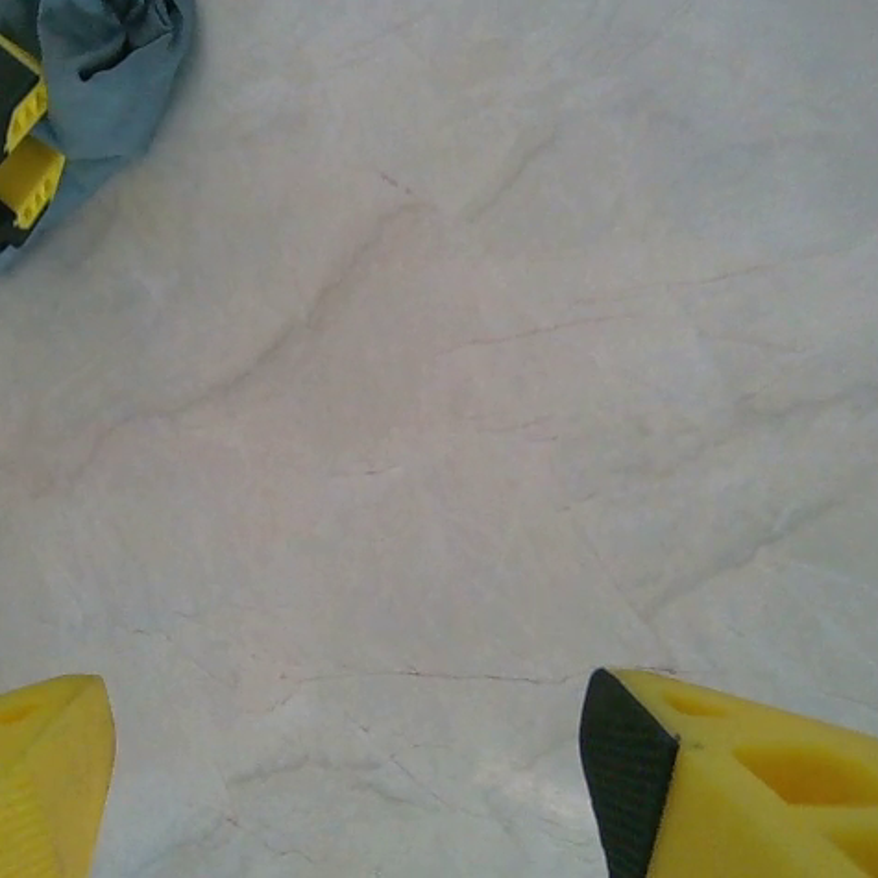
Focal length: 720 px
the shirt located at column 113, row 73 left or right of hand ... left
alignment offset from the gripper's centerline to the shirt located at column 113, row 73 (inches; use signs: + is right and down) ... (-4.4, -3.0)
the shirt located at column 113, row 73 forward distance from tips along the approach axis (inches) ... 12.3
